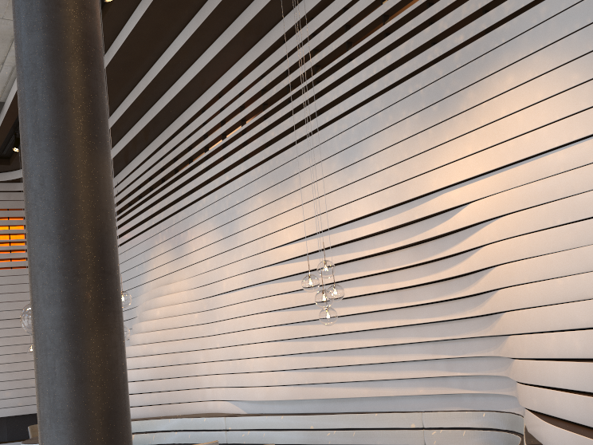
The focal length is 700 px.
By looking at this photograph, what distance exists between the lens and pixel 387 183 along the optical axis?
21.4 feet

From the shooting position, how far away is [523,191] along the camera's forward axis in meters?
5.20

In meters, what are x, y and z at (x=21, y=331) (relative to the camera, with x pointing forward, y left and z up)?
(14.37, 5.70, -2.26)

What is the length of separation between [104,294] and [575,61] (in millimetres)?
3604

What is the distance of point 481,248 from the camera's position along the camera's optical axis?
5654mm

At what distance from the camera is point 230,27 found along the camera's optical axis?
857cm

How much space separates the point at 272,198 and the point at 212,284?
1994 millimetres

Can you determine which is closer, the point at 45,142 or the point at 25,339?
the point at 45,142

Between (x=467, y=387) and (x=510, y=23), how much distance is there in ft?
11.0

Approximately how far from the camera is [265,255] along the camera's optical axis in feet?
27.8

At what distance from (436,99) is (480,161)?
0.75 m

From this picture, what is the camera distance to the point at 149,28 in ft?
29.0

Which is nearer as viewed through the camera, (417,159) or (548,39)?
(548,39)

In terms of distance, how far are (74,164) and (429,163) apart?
3.75 metres

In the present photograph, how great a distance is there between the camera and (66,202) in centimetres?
287

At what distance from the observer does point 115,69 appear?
391 inches

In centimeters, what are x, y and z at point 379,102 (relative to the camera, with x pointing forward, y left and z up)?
(664, -77, 110)

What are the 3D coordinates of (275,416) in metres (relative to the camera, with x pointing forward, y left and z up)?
(8.33, 0.25, -2.34)

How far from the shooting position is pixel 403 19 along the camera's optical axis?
21.3ft

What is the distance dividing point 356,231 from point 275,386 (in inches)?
101

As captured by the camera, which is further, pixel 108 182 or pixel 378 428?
pixel 378 428

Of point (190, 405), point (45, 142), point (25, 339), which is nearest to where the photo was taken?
point (45, 142)

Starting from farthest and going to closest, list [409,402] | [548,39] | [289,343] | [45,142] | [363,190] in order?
[289,343], [409,402], [363,190], [548,39], [45,142]
